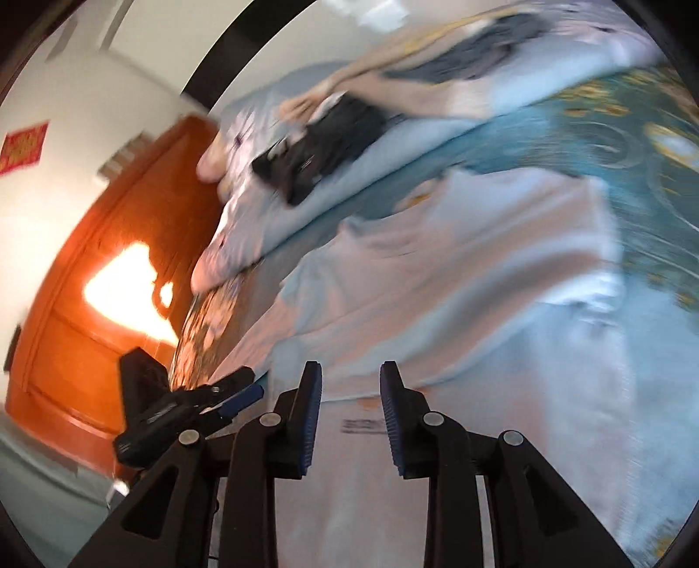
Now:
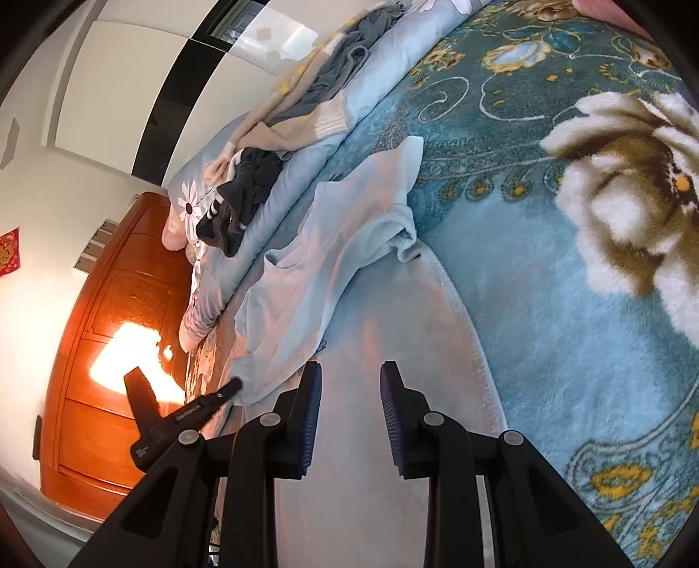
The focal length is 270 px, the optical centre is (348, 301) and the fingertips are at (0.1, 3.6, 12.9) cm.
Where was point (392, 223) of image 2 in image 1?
[592, 277]
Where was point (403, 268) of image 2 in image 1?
[583, 329]
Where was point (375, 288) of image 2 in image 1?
[540, 336]
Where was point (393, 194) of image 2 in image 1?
[598, 247]
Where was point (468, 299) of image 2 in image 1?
[641, 389]
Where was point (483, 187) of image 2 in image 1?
[661, 277]
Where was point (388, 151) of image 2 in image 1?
[557, 175]
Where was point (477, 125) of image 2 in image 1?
[650, 202]
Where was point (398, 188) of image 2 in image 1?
[601, 241]
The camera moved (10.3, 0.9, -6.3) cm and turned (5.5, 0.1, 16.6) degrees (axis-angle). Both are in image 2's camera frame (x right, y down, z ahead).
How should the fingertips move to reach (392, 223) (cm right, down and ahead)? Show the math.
In image 1: (592, 277)
Lens distortion: too large to triangulate
Depth by eye: about 16.8 cm
Right of the camera: about 2.9 cm
Down from the camera: about -5.1 cm
From the fingertips = (right, down, depth) - fingertips = (2.9, -5.1, 16.8) - (0.1, 3.6, 12.9) = (2.8, -8.7, 3.9) cm
Between the fingers? no
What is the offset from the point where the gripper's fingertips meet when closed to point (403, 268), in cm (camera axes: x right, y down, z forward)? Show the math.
In image 1: (583, 329)
Lens distortion: too large to triangulate
Depth by eye: about 17.7 cm
Right of the camera = (x - centre x) * depth / focal length = (403 - 348) * 17.7 / 270 = 3.6 cm
Down from the camera = (y - centre y) * depth / focal length = (268 - 301) * 17.7 / 270 = -2.2 cm
From the fingertips = (right, down, depth) - fingertips = (3.6, -2.2, 17.7) - (0.1, 3.6, 12.9) = (3.5, -5.8, 4.8) cm
Between the fingers? no
